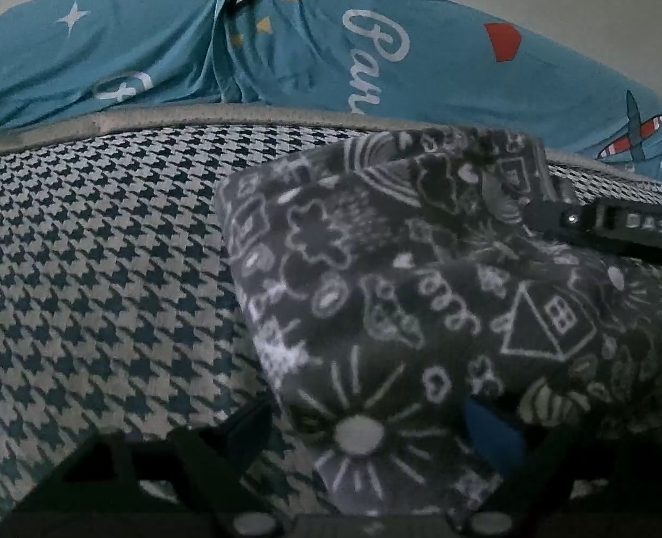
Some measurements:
I'm wondering how far point (398, 355) is from point (399, 80). In inches, please. Round it. Reply in plain English.
From point (399, 80) to point (398, 355) it is 15 inches.
whether point (407, 472) is farther from the viewer than point (301, 88)
no
quick check: point (277, 385) or point (399, 80) closer to cam? Reply in plain English.
Weighing point (277, 385) against point (399, 80) for camera distance, the nearer is point (277, 385).
Need depth of point (398, 355) from the camera. In inches, please. Round it. Reply in plain English.
In camera coordinates, point (398, 355) has a depth of 6 inches.
